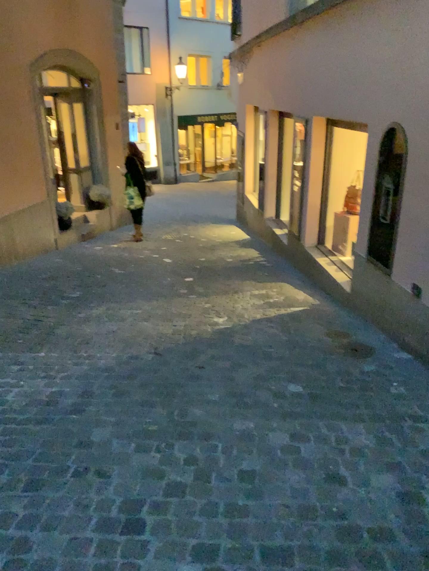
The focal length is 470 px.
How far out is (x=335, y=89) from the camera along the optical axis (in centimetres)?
445

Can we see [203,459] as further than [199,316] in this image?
No

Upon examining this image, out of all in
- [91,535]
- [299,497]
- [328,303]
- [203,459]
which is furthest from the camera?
[328,303]

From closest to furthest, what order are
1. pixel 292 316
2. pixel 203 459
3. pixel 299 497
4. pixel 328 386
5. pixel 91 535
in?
1. pixel 91 535
2. pixel 299 497
3. pixel 203 459
4. pixel 328 386
5. pixel 292 316

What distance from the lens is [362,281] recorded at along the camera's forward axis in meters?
4.10

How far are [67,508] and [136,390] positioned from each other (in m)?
1.02

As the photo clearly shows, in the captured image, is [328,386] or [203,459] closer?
[203,459]

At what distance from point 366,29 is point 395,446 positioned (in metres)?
3.14

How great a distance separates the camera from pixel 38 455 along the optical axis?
2.27 meters

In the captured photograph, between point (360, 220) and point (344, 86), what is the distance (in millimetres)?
1238

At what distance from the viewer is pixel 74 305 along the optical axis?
180 inches

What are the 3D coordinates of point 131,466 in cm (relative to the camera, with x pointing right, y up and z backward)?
(-37, -85, -216)

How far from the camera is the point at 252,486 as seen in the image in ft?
6.54

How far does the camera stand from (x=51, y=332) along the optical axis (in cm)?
390

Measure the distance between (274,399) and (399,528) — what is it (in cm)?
106

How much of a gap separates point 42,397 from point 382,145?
9.53 ft

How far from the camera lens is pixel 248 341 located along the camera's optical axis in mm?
3609

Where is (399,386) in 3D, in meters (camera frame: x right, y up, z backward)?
(1.12, -0.64, -2.84)

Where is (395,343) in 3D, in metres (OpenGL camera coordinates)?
(1.35, -0.48, -3.51)

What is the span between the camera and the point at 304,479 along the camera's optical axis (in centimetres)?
202

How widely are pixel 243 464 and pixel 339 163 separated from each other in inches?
113

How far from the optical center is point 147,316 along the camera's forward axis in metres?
4.23

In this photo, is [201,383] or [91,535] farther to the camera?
[201,383]
